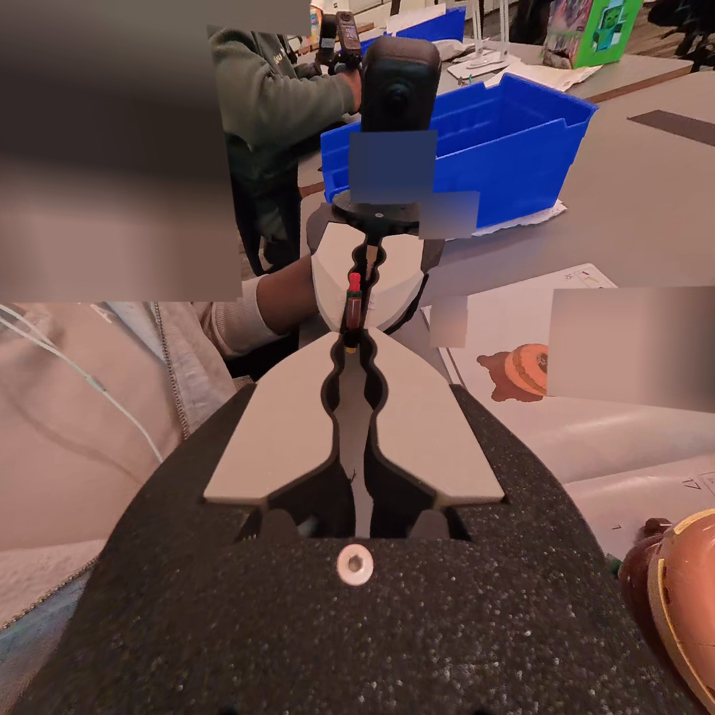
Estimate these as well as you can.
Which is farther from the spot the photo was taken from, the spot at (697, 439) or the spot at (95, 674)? spot at (697, 439)
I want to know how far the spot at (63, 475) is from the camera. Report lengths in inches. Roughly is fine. 7
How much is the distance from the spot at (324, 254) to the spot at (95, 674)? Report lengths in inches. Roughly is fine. 7
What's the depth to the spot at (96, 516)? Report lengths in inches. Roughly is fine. 7
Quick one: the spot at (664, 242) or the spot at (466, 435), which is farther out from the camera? spot at (664, 242)
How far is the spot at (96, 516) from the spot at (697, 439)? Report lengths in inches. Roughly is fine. 15
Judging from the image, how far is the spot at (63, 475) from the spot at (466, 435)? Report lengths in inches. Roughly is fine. 9
